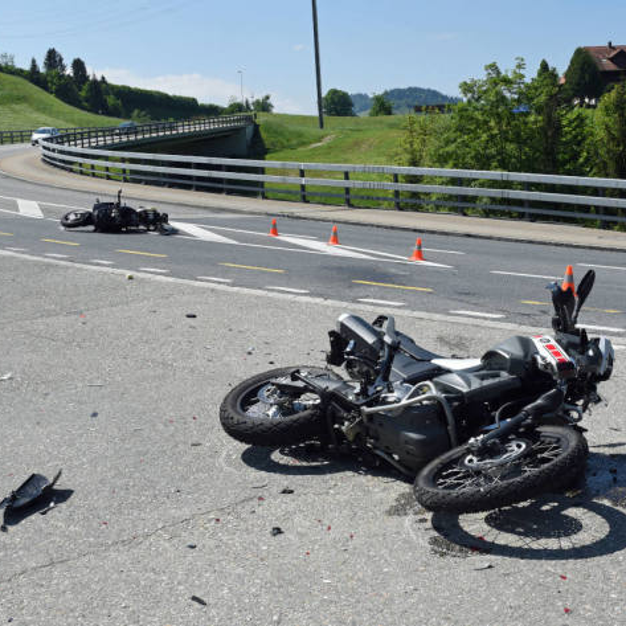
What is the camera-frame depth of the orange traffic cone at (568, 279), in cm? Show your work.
Edges: (571, 265), (564, 292)
Physical size parallel to the image plane: about 16.9 cm
Apparent size = sqrt((571 - 564)^2 + (292 - 265)^2) = 28 px
Focal length: about 840 px
Depth = focal length * physical size / apparent size = 840 * 16.9 / 28 = 507.0 cm
